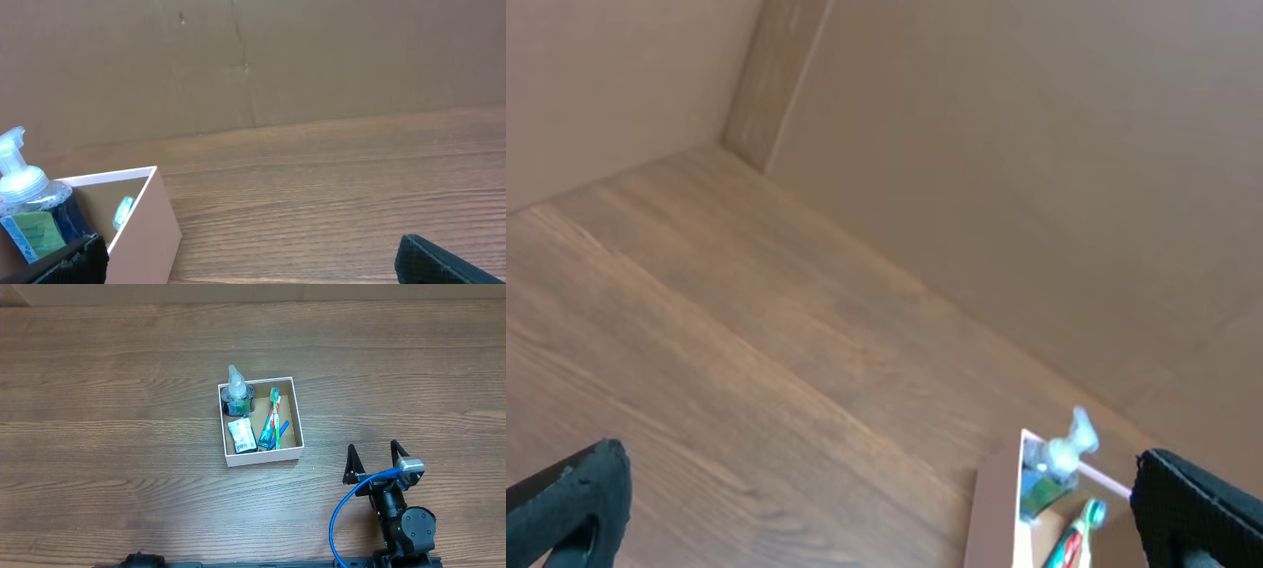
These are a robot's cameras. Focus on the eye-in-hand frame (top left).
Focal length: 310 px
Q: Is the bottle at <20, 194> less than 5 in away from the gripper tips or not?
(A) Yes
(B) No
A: (B) No
